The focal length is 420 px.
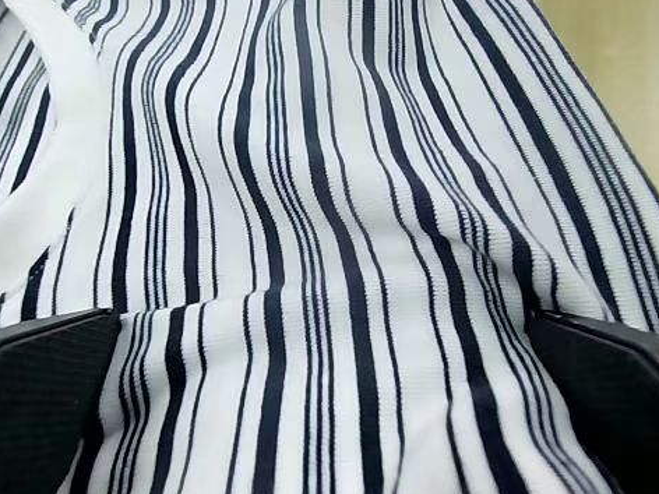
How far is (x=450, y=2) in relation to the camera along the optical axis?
12.8cm

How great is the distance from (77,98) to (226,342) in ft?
0.315

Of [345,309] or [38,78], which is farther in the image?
[38,78]

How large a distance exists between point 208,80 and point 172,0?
43 mm

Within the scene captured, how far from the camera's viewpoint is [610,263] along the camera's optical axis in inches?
3.42

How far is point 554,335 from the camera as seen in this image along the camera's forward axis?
7.7 centimetres

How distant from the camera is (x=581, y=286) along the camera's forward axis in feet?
0.274

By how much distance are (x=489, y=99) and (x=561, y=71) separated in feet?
0.064

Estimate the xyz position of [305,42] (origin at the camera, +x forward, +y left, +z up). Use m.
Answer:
(0.127, 0.007, 0.057)

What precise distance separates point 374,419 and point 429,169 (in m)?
0.059

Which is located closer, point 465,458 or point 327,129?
point 465,458

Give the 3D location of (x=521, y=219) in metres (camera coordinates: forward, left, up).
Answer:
(0.092, -0.042, 0.006)

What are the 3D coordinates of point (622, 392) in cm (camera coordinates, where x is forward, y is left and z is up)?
(6.3, -4.6, -2.3)

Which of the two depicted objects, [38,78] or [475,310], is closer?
[475,310]

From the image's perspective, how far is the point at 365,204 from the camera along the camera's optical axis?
99 mm

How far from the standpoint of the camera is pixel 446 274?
88 millimetres

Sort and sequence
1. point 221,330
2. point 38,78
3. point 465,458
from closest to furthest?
1. point 465,458
2. point 221,330
3. point 38,78

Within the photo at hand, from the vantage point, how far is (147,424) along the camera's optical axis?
0.083 meters

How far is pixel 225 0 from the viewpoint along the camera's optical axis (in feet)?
0.474

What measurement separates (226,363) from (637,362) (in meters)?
0.072

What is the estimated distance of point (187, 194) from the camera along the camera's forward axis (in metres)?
0.113

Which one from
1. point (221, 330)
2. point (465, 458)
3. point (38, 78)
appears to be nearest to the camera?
point (465, 458)

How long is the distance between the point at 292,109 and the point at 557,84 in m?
0.066
